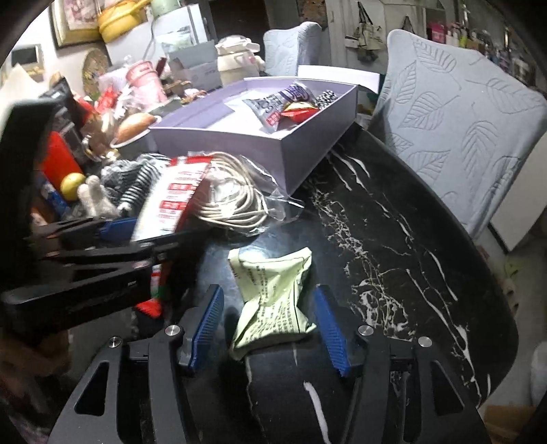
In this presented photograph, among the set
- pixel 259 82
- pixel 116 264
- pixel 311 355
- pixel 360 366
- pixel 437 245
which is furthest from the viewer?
pixel 259 82

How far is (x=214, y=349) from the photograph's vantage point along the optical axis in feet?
0.379

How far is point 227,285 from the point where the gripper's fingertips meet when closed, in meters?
0.034

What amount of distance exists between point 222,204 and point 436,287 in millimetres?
177

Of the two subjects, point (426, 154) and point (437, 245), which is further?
point (426, 154)

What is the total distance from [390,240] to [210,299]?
5.29 inches

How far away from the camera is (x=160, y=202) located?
0.513 feet

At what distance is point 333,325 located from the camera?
83 millimetres

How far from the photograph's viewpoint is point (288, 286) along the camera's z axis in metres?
0.124

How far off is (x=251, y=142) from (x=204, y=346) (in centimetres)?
14.5

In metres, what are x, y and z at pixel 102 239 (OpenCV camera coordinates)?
(-0.138, 0.005, 0.134)

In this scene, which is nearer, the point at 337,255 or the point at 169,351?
the point at 169,351

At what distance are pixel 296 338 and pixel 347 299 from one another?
4.1 cm

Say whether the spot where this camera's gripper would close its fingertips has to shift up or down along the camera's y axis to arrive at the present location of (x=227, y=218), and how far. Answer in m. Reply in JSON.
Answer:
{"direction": "up", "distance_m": 0.048}

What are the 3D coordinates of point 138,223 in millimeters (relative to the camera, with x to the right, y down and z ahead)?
(-114, -8, 157)

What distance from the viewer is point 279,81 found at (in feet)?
0.984

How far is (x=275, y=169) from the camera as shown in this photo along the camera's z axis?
0.165 meters

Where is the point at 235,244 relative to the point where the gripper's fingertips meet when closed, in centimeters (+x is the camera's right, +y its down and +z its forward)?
(-2.8, -2.8, 3.4)

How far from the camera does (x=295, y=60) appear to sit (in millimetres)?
448

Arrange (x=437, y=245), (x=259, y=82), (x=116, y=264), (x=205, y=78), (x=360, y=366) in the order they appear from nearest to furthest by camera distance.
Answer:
(x=360, y=366)
(x=116, y=264)
(x=437, y=245)
(x=259, y=82)
(x=205, y=78)

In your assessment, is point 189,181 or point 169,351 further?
point 189,181

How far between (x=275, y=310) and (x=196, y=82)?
26.92 inches

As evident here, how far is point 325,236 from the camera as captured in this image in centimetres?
15.5

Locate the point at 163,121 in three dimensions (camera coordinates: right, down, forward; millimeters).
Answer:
(-155, -163, 247)

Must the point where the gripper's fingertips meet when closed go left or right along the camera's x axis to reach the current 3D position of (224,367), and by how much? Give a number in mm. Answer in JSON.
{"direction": "left", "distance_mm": 29}

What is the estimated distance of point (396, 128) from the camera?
392 mm

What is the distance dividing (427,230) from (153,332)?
0.762 ft
